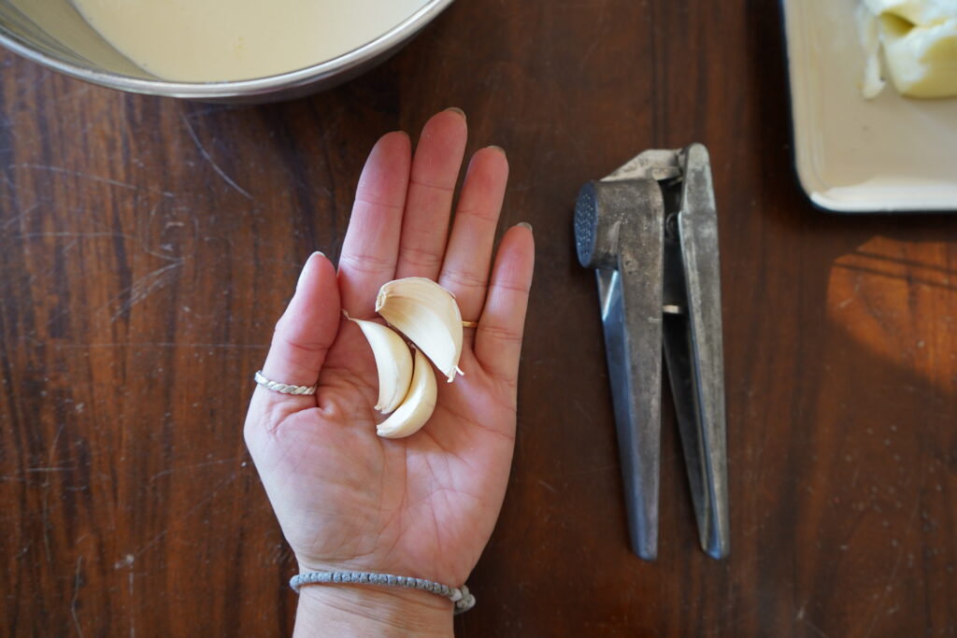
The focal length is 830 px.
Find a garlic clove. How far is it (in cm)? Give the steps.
Pixel: (425, 319)
Edges: (392, 281), (464, 373)
Span in the image = sqrt((464 - 392)^2 + (373 - 281)^2) = 117 px
Actual span ≈ 4.2 cm
Depth = focal length * actual span / span in the image = 830 * 4.2 / 117 = 29.8 cm
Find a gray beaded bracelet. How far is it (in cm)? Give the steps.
Pixel: (391, 582)
Edges: (296, 574), (475, 597)
Span in the image = sqrt((475 - 296)^2 + (597 - 574)^2) = 180 px
Actual span ≈ 6.3 cm
Depth = focal length * actual span / span in the image = 830 * 6.3 / 180 = 29.1 cm
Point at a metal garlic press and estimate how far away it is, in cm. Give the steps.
Pixel: (655, 319)
Edges: (644, 153), (707, 552)
Span in the image = sqrt((707 - 644)^2 + (552 - 153)^2) = 404 px
Actual span ≈ 15.7 cm
Depth = focal length * actual span / span in the image = 830 * 15.7 / 404 = 32.3 cm
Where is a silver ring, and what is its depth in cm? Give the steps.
Pixel: (283, 386)
Edges: (252, 376), (315, 392)
Span in the image = sqrt((315 - 252)^2 + (392 - 376)^2) = 65 px
Actual span ≈ 2.3 cm
Depth = focal length * actual span / span in the image = 830 * 2.3 / 65 = 29.4 cm
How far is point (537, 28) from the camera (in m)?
0.36
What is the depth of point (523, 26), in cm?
35.5
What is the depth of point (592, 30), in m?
0.36
